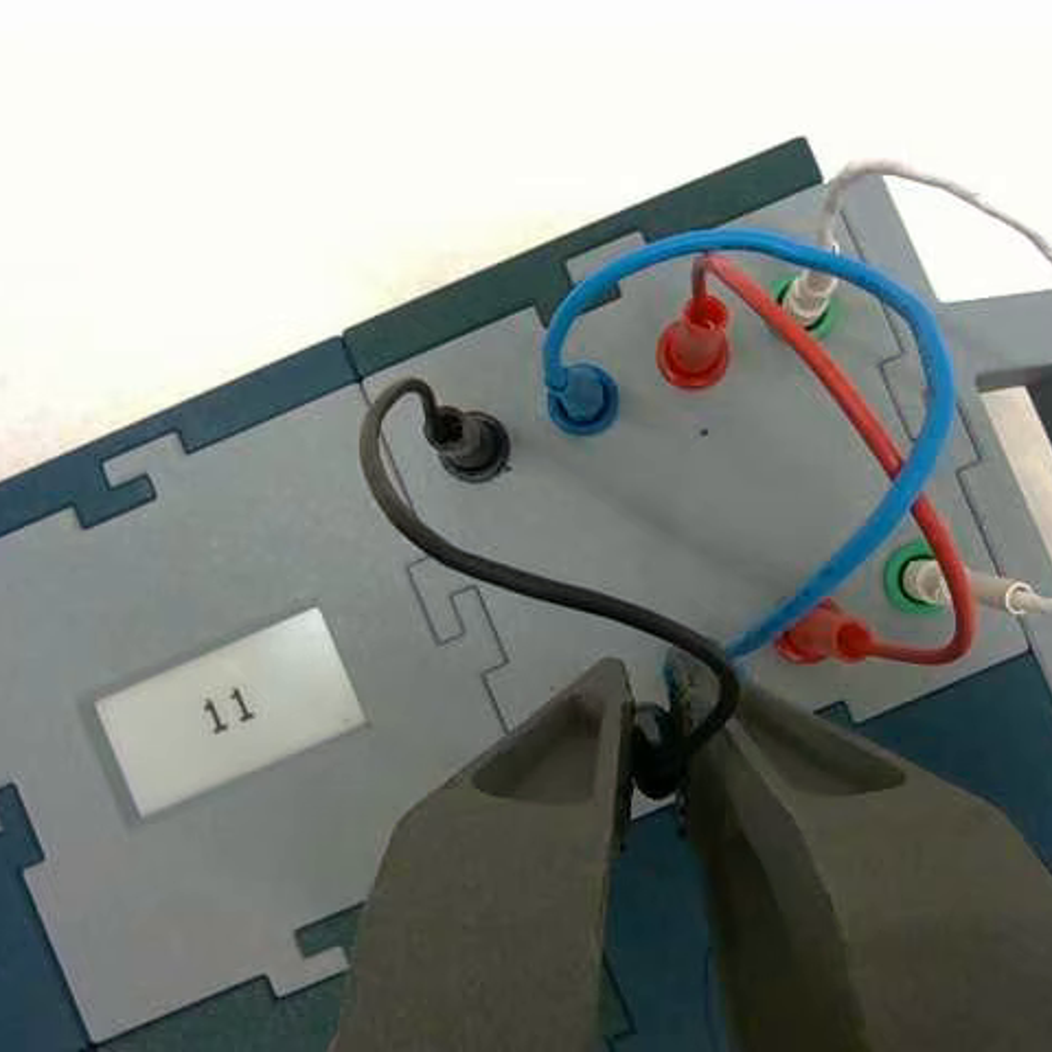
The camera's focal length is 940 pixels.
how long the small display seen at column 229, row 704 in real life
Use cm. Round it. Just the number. 5
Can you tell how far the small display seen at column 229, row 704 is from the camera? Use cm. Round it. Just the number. 18
